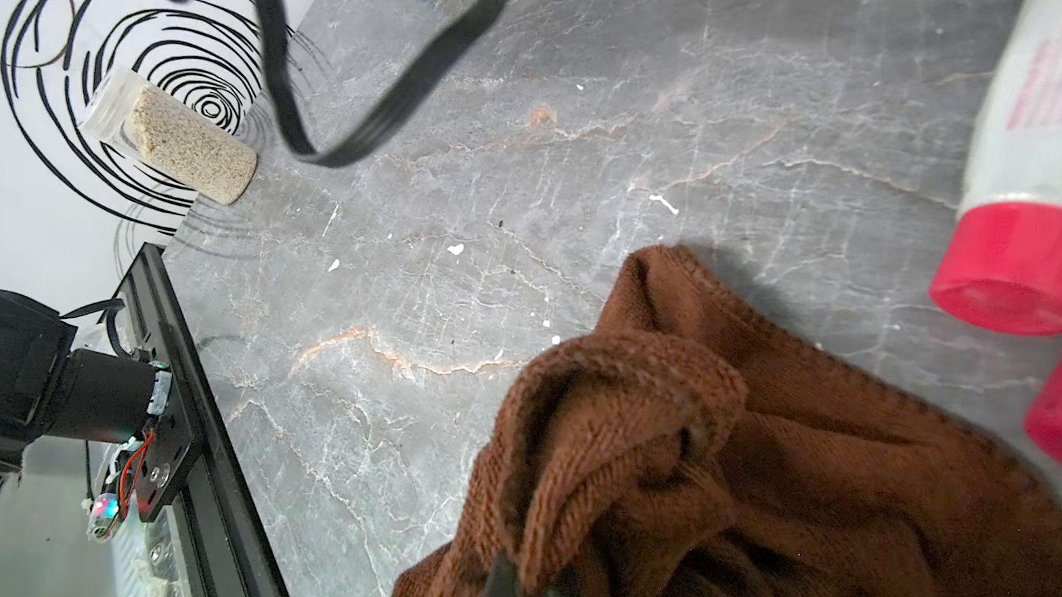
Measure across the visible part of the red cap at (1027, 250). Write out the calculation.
True span ≈ 3.0 cm
Edges: (996, 331), (1045, 204)
Span in the image = sqrt((1045 - 996)^2 + (331 - 204)^2) = 136 px
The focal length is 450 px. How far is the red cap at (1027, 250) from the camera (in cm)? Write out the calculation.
Depth = focal length * true span / span in the image = 450 * 3.0 / 136 = 9.9 cm
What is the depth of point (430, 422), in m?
0.222
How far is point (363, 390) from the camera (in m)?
0.257
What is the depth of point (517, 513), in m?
0.087
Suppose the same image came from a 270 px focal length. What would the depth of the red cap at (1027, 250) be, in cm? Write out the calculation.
Depth = focal length * true span / span in the image = 270 * 3.0 / 136 = 6.0 cm
